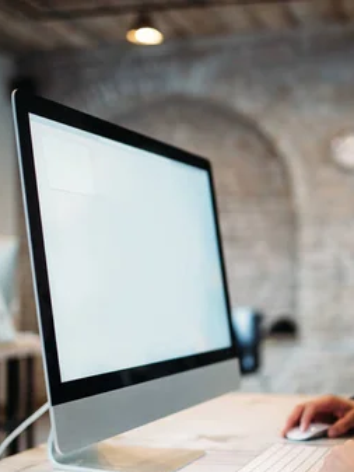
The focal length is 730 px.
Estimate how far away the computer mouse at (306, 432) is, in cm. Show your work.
Edges: (284, 436), (331, 425)
True span ≈ 8.2 cm
Span in the image = √((331 - 284)² + (436 - 425)²) = 48 px
Depth = focal length × true span / span in the image = 730 × 8.2 / 48 = 124.7 cm
